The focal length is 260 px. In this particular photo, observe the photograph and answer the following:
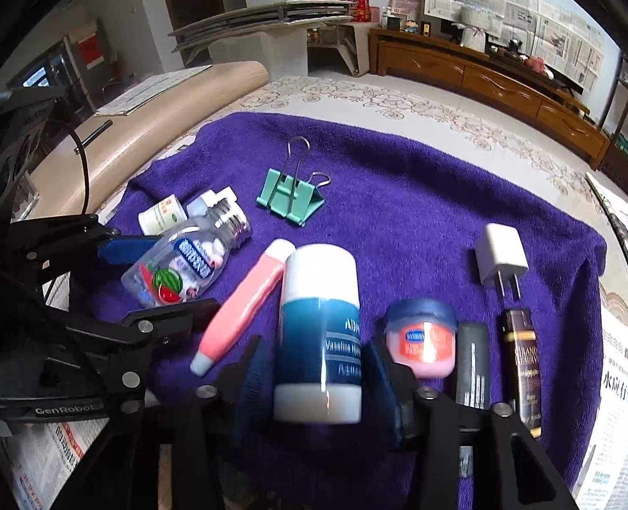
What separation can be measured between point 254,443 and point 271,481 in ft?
0.070

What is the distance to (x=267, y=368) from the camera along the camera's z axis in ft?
0.339

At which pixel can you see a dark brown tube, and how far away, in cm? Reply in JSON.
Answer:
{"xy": [521, 360], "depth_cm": 9.7}

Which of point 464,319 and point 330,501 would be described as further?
point 464,319

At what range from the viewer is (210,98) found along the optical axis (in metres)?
0.317

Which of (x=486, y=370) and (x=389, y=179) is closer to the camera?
(x=486, y=370)

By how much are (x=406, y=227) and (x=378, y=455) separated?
0.134m

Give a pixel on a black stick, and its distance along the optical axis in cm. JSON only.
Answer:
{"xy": [474, 364], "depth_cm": 10.0}

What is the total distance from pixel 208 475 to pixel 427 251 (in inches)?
6.13

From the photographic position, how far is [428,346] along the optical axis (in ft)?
0.332

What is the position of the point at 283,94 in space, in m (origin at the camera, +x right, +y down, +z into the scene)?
(-0.047, -0.245, 0.343)

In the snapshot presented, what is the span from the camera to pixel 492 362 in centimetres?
10.9

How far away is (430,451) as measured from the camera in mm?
46

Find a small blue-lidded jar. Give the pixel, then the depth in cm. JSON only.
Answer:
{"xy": [423, 343], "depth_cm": 10.2}

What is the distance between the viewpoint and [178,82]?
0.349m

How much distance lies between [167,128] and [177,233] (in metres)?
0.245

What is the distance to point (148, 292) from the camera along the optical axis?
12.1 centimetres

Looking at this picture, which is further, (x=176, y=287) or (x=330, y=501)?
(x=176, y=287)

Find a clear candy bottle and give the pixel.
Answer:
(184, 266)

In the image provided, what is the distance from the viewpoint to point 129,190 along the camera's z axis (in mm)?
169

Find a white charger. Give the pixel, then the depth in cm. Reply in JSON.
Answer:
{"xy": [499, 258], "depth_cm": 11.8}

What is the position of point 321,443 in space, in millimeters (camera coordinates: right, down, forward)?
(3, 85, 97)
